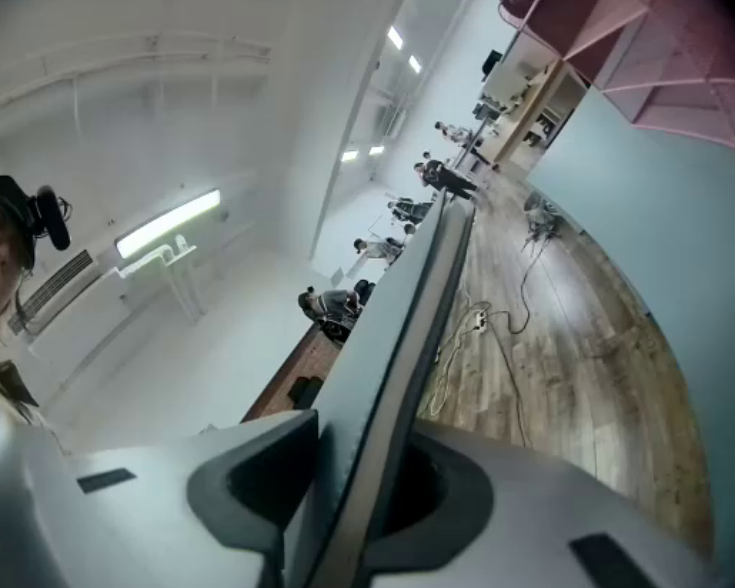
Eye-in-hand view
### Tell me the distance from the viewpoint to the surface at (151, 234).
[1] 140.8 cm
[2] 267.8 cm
[1]

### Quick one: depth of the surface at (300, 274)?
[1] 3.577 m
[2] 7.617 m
[1]

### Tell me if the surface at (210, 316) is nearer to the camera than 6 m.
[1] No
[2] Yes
[2]

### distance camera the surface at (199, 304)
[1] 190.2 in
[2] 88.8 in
[2]

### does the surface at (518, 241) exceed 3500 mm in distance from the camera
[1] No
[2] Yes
[1]

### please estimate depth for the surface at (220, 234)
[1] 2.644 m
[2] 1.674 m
[1]

